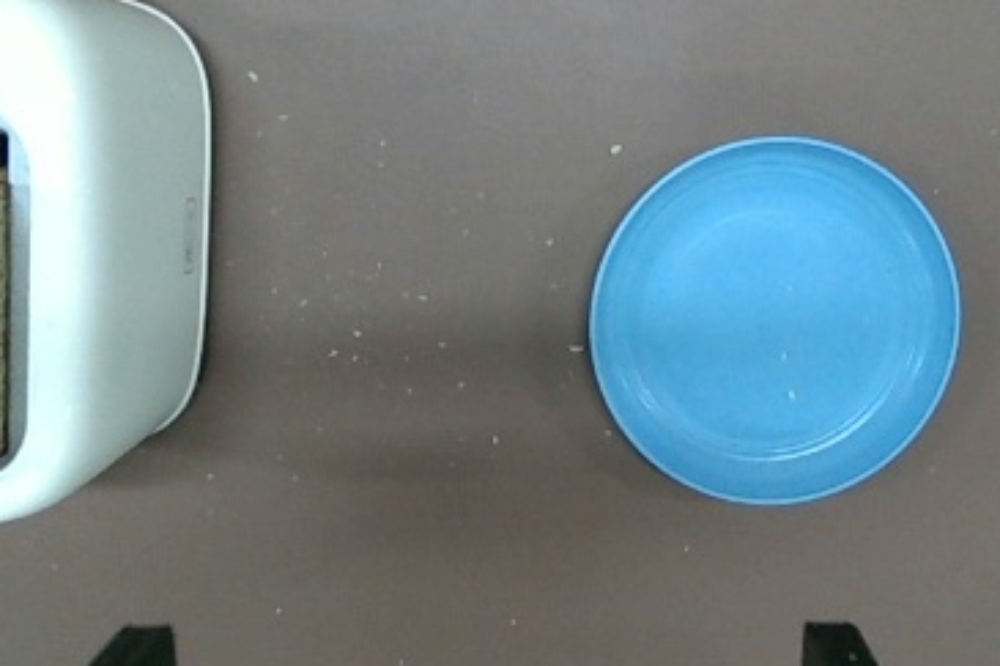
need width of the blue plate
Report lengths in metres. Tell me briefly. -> roughly 0.199m
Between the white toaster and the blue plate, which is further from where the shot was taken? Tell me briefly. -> the blue plate
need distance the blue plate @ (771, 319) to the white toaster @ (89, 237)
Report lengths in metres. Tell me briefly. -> Straight line: 0.345m.
